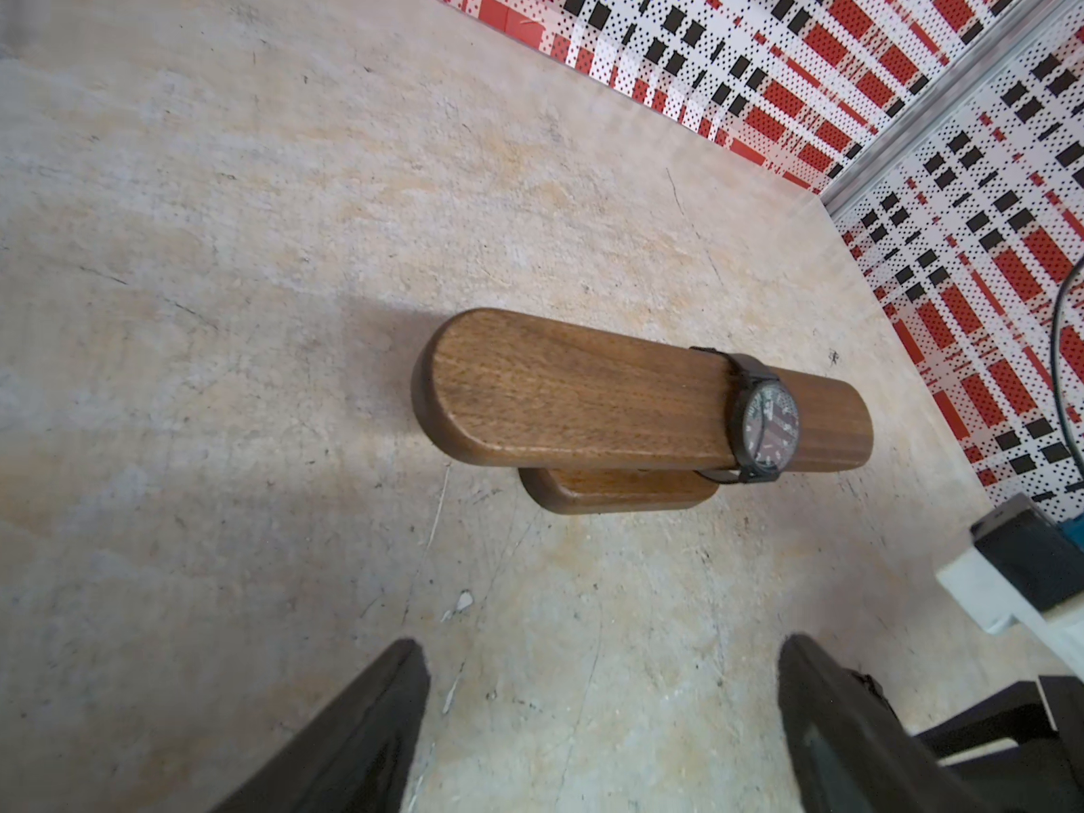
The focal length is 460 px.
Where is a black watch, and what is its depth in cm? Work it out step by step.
Location: (762, 410)
Opposite edges: (743, 354), (751, 482)
Size in pixels = sqrt((751 - 743)^2 + (482 - 354)^2) = 128 px
True size ≈ 5.6 cm
Depth = focal length * true size / size in pixels = 460 * 5.6 / 128 = 20.1 cm
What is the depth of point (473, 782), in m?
0.164
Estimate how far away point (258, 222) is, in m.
0.218
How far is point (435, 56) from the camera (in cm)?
35.6
